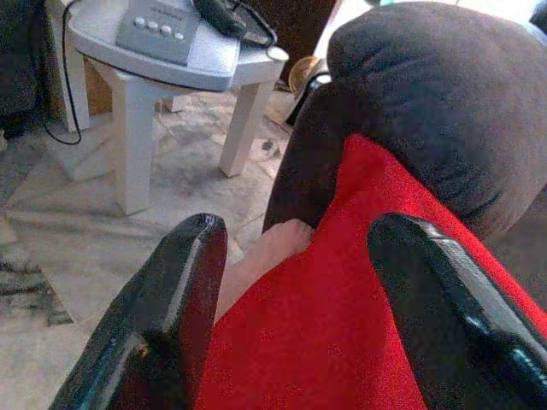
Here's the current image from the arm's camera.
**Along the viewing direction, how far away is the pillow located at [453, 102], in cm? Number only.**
31.0

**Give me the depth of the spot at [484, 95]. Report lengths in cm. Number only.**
31.4

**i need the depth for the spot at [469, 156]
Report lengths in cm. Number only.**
31.0

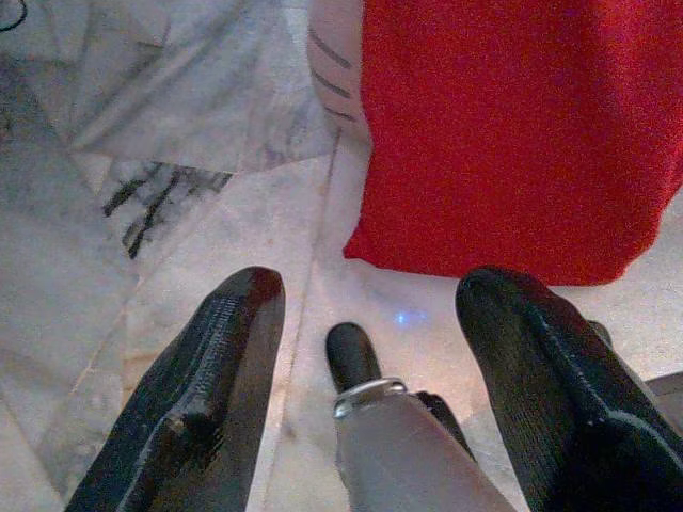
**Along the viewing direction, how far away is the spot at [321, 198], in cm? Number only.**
66.5

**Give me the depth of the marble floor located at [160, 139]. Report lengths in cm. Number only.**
68.6

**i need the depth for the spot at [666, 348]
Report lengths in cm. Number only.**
62.3

